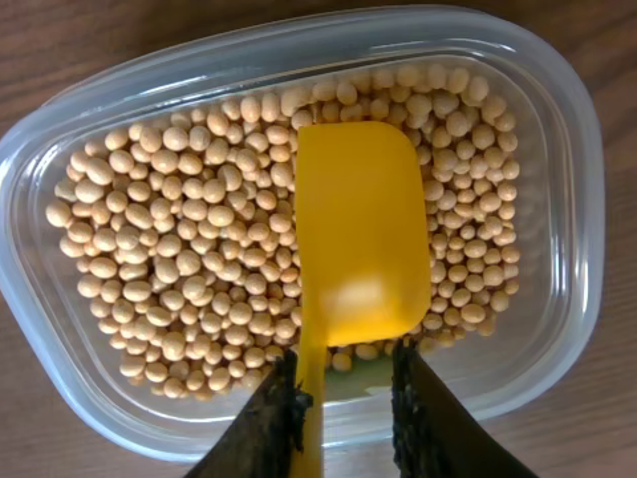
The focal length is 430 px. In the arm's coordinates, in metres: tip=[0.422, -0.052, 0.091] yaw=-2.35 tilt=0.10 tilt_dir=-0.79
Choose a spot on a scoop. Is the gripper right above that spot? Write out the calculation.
Scoop: at (360, 190)
Where the gripper would land: (335, 242)
Offset right in the picture ≈ 0.006 m
Offset up in the picture ≈ 0.041 m
Picture right, in the arm's axes = (cos(yaw), sin(yaw)) = (cos(-2.35), sin(-2.35)) = (-0.703, -0.711)
Picture up, in the arm's axes = (-sin(yaw), cos(yaw)) = (0.711, -0.703)
Move = offset right × picture right + offset up × picture up = 0.006 × (-0.703, -0.711) + 0.041 × (0.711, -0.703) = (0.025, -0.033) m
Target = tip + move = (0.422, -0.052) + (0.025, -0.033) = (0.447, -0.085) m
Distance to move = √(0.025² + (-0.033)²) = 0.041 m
Lined up (within 0.02 m)? 0.041 ≥ 0.02, so no
